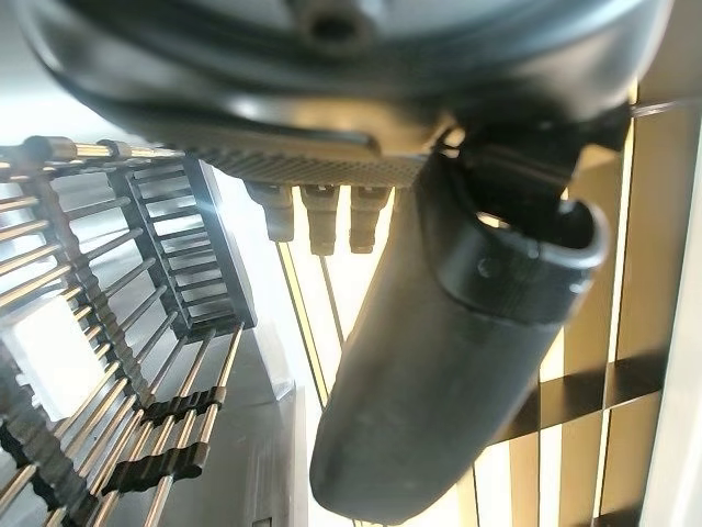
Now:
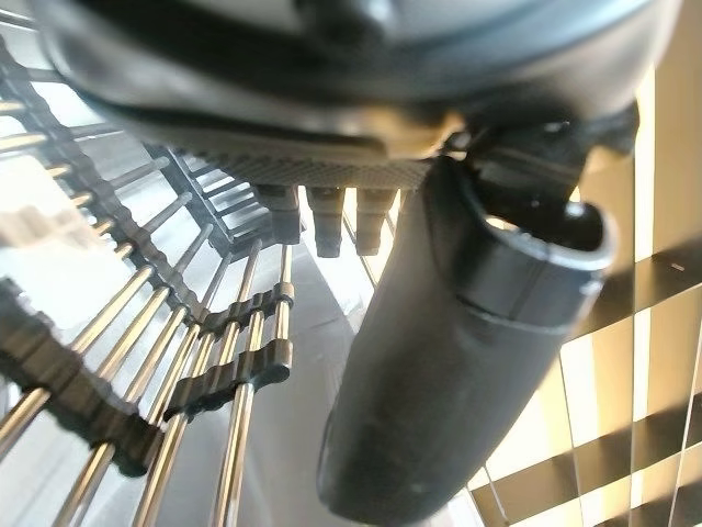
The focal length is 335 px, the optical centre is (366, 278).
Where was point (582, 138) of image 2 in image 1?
on the gripper
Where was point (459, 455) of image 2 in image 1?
on the gripper
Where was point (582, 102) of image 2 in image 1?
on the gripper
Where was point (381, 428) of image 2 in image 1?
on the gripper
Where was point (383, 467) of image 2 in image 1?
on the gripper
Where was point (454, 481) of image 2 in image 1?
on the gripper
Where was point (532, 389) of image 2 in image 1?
on the gripper
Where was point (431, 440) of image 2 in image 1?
on the gripper
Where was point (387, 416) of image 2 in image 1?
on the gripper
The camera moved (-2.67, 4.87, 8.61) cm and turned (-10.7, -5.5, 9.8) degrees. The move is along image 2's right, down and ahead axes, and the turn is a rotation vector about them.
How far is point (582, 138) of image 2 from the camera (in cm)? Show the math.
Same point in image 1: it moves with the camera, so can't triangulate
Depth ≈ 5.3 cm
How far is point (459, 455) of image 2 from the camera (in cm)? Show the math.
Same point in image 1: it moves with the camera, so can't triangulate
Depth ≈ 6.3 cm
